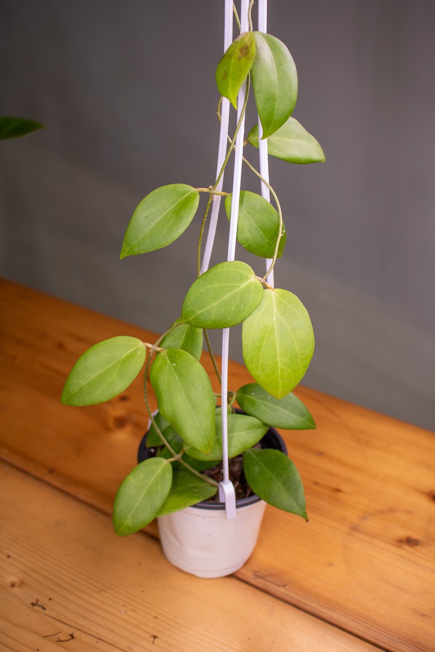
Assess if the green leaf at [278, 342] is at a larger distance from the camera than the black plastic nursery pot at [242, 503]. No
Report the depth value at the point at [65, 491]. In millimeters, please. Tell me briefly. Close to 616 millimeters.
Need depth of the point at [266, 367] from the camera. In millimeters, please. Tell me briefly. The camera is 422 millimeters from the point at [266, 367].
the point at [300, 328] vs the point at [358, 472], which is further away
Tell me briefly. The more distant is the point at [358, 472].
